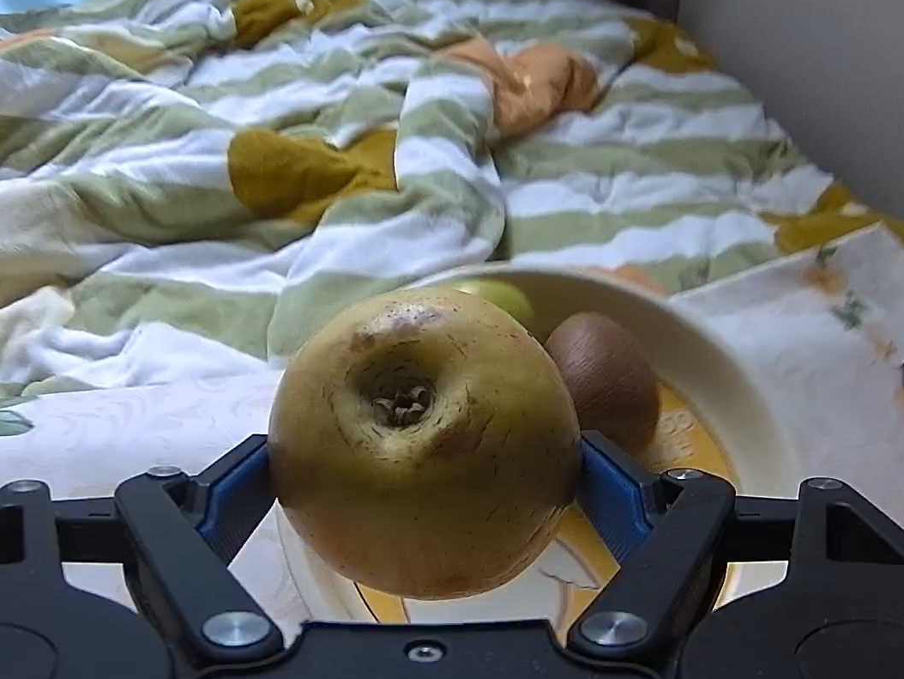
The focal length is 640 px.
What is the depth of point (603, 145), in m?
0.761
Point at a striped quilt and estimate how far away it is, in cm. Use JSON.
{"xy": [146, 181], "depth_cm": 57.8}
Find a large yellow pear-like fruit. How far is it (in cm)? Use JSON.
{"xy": [422, 429], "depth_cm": 11.3}
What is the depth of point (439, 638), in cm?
6.2
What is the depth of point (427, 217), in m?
0.520
